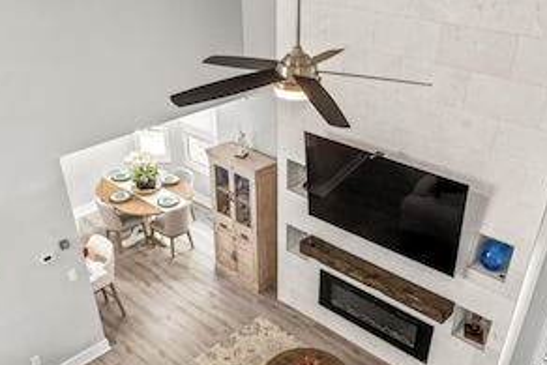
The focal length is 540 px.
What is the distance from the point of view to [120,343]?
5949mm

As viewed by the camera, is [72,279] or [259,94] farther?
[259,94]

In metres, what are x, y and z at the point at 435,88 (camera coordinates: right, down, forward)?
(1.28, -0.70, 4.32)

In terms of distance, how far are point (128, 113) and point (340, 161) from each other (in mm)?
2023

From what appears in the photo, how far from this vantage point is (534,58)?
374 centimetres

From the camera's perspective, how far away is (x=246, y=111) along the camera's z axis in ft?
22.0

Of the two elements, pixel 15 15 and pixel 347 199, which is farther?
pixel 347 199

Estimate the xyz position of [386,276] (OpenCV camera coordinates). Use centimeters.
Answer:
(115, 96, 530)

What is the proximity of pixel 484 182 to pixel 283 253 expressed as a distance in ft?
8.59

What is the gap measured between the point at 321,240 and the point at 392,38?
230 centimetres

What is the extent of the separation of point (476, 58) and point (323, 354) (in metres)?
2.90

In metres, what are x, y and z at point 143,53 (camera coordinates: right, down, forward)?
(-1.17, -1.13, 5.12)

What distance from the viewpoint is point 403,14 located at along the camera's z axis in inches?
170

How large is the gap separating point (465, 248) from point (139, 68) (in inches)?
131

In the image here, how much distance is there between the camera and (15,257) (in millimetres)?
4788

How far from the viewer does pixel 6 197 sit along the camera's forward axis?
4.60 m

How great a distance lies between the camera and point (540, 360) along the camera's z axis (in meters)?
4.68

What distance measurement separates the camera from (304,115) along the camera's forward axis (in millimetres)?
5376

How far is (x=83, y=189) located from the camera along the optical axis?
9088 mm

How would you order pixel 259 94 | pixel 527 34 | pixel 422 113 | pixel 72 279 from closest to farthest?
pixel 527 34 < pixel 422 113 < pixel 72 279 < pixel 259 94

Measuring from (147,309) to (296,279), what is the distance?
1929 millimetres

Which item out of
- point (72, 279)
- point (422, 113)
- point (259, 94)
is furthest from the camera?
point (259, 94)

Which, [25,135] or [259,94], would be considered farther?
[259,94]
